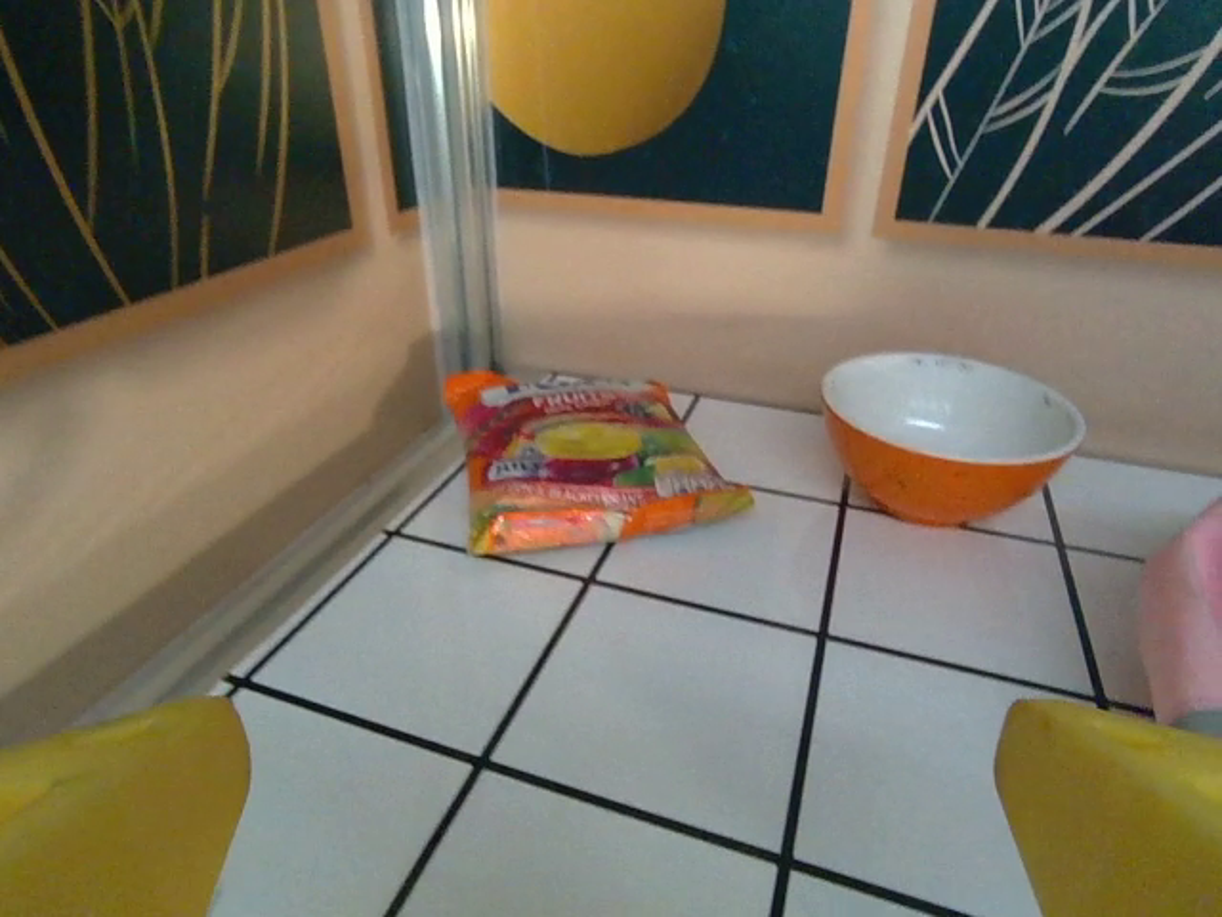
Question: Edge to edge, how wide is the orange-and-white bowl (cm)? Reply in plain English.
Answer: For the orange-and-white bowl, the width is 10.6 cm.

Question: Distance between the orange-and-white bowl seen at column 949, row 436 and the snack packet seen at column 583, row 461 please
(Unit: cm) Reply in plain English.
Answer: The orange-and-white bowl and the snack packet are 19.1 cm apart.

